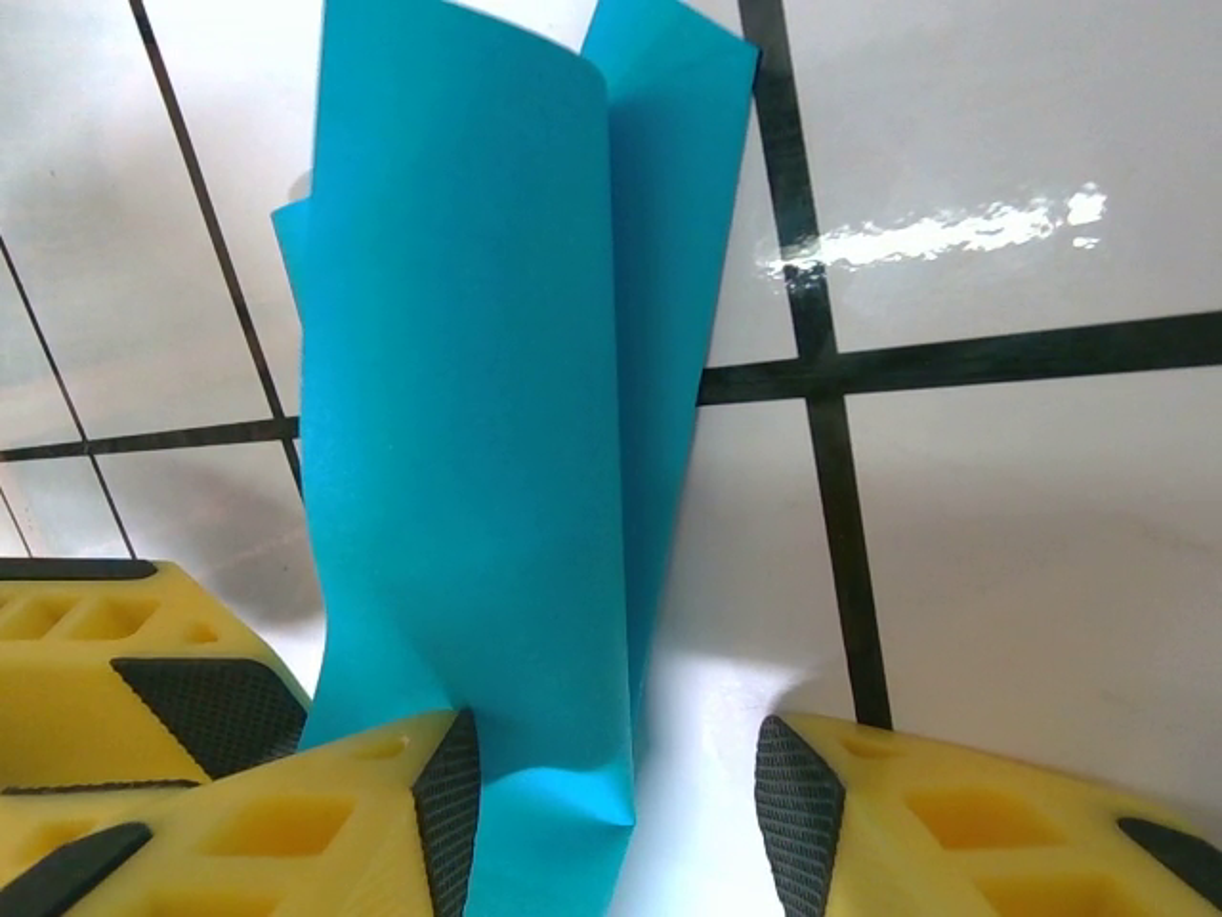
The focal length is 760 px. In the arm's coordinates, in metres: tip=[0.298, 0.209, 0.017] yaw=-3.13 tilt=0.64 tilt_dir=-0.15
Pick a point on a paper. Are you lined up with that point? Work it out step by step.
Paper: pixel (478, 383)
Going straight down, the gripper lands at: (627, 745)
Error right in the picture ≈ -0.004 m
Error up in the picture ≈ 0.049 m
Picture right, in the arm's axes = (cos(yaw), sin(yaw)) = (cos(-3.13), sin(-3.13)) = (-1.000, -0.012)
Picture up, in the arm's axes = (-sin(yaw), cos(yaw)) = (0.012, -1.000)
Move = error right × picture right + error up × picture up = -0.004 × (-1.000, -0.012) + 0.049 × (0.012, -1.000) = (0.005, -0.049) m
Target = tip + move = (0.298, 0.209) + (0.005, -0.049) = (0.303, 0.160) m
Length of the move = √(0.005² + (-0.049)²) = 0.049 m
Lined up (within 0.02 m)? 0.049 ≥ 0.02, so no
